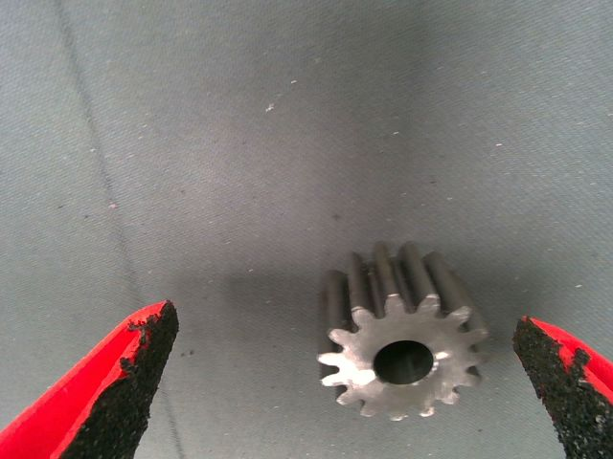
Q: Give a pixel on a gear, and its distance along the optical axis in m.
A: (402,359), 0.094 metres
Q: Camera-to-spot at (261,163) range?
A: 0.092 metres
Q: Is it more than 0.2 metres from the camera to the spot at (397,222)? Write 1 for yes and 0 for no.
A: 0
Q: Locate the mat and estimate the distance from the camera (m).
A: (288,143), 0.090 metres
